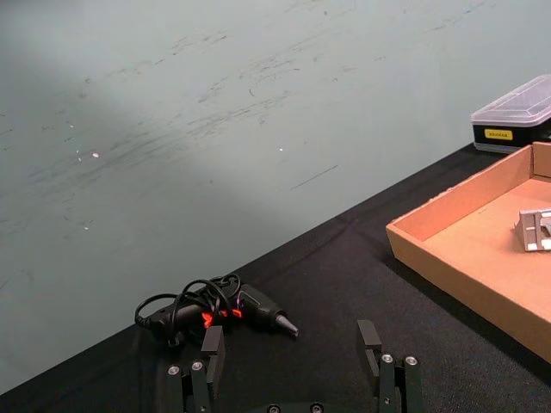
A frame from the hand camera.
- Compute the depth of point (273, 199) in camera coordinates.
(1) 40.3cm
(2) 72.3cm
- 2
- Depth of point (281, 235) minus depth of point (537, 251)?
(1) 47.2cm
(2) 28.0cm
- 1
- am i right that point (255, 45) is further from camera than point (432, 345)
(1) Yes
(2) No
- 1
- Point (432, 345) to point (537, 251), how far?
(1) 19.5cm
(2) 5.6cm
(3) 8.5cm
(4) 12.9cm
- 4
